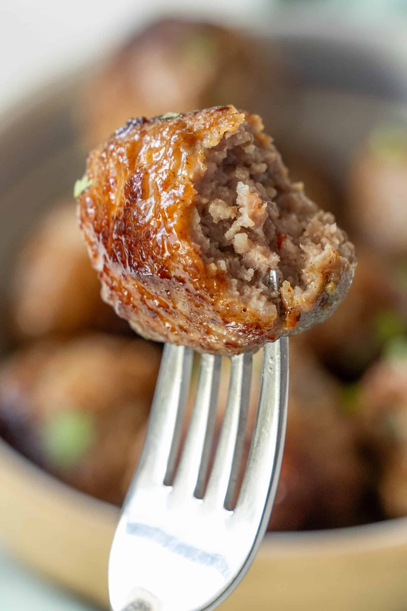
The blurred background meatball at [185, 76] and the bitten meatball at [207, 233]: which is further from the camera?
blurred background meatball

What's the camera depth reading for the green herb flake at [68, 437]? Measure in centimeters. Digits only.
17.7

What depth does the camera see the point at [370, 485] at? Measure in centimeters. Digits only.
17.5

